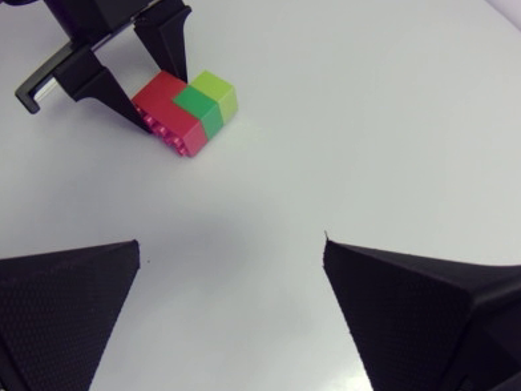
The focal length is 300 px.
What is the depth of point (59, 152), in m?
0.253
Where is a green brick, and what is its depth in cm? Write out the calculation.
Location: (192, 100)
Edges: (184, 89), (219, 129)
Size in pixels = sqrt((219 - 184)**2 + (129 - 89)**2) = 53 px
Real size ~ 4.1 cm
Depth = focal length * real size / size in pixels = 300 * 4.1 / 53 = 23.2 cm
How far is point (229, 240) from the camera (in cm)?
21.3
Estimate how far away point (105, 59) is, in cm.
30.1
